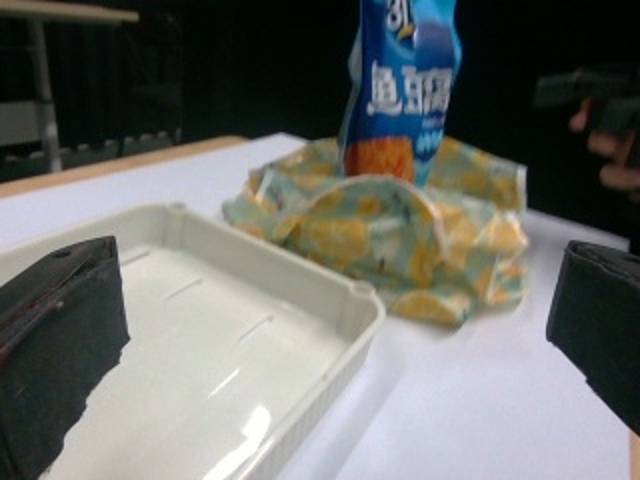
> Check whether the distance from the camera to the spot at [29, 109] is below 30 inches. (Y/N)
N
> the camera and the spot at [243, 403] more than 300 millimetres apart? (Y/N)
N
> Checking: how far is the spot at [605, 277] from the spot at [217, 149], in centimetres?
They're about 65.2 centimetres apart.
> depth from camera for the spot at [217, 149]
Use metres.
The depth is 0.672 metres.
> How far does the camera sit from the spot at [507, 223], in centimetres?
Somewhere near 31.5 centimetres.
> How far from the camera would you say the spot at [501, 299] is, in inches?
The spot at [501, 299] sits about 13.5 inches away.
